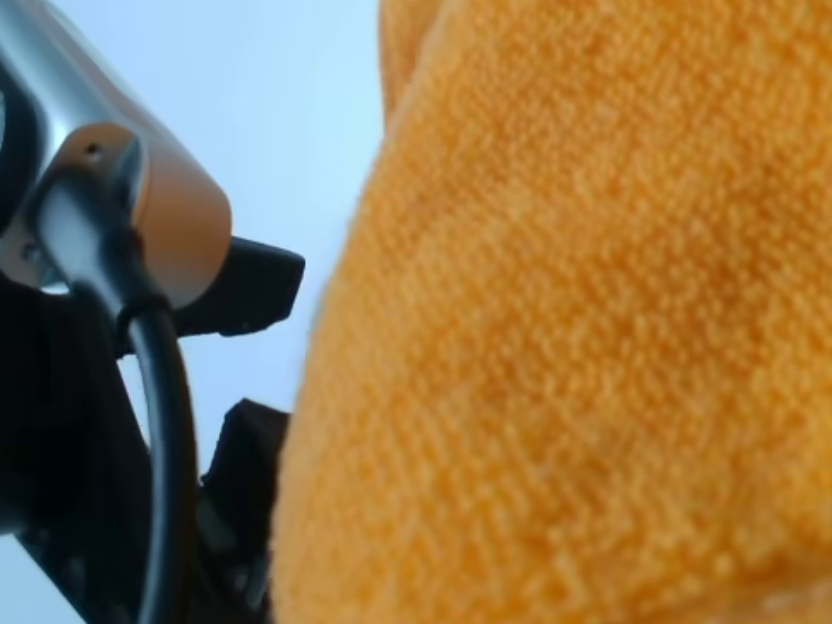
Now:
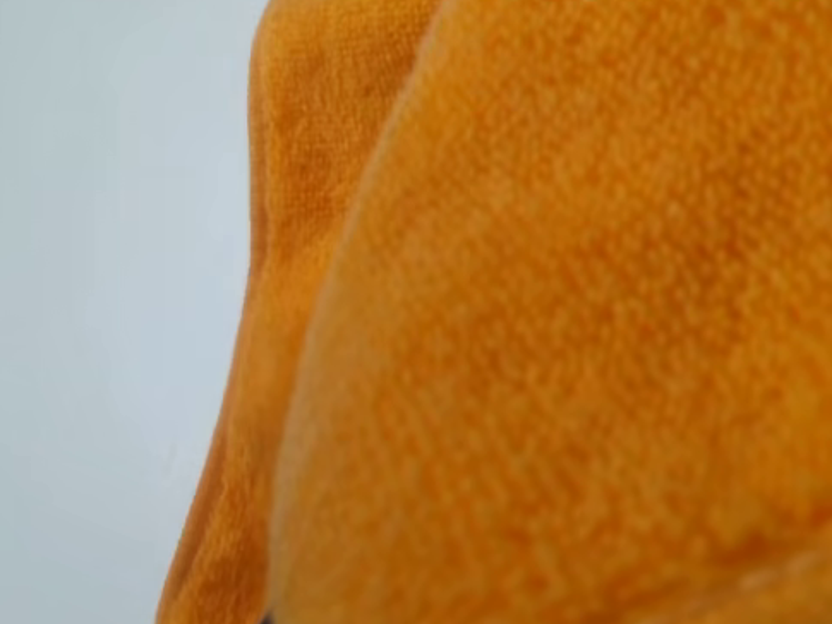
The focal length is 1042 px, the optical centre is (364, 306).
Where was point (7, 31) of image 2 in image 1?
[124, 7]
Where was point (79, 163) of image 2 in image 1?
[204, 113]
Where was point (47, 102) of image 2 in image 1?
[168, 64]
